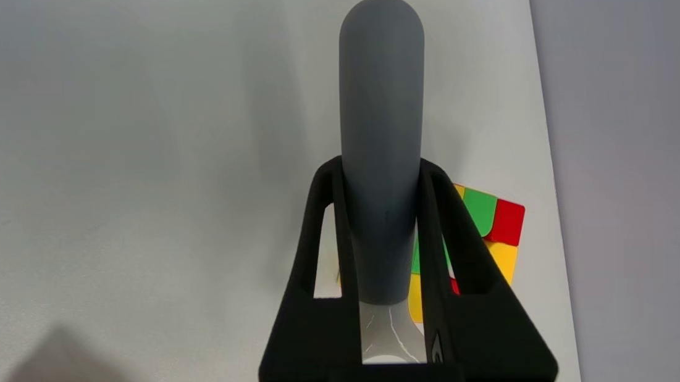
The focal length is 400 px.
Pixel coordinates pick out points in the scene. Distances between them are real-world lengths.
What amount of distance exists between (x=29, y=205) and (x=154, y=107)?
2.23 inches

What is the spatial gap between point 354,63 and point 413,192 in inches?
1.57

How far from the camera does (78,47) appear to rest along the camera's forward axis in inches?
5.98

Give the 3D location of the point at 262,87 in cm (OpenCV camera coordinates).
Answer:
(-3.5, -4.8, 18.3)

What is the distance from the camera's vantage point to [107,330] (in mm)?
159

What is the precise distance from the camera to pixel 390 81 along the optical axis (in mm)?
102

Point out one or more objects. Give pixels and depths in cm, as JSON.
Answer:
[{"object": "peeler", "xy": [380, 147], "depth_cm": 10.8}]

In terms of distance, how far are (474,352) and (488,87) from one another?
0.212 meters

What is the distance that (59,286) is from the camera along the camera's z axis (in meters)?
0.152

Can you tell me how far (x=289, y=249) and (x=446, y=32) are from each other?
0.504 ft

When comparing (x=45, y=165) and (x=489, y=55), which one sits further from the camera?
(x=489, y=55)

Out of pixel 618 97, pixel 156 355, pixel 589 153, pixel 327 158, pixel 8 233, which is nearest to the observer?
pixel 8 233

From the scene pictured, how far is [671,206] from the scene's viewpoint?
210 mm

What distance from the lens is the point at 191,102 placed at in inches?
6.70

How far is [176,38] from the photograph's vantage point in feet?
0.548

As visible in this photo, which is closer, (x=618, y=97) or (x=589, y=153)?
(x=618, y=97)

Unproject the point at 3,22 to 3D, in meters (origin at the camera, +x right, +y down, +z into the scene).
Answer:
(-0.118, -0.059, 0.142)

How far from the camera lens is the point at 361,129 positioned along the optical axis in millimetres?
108
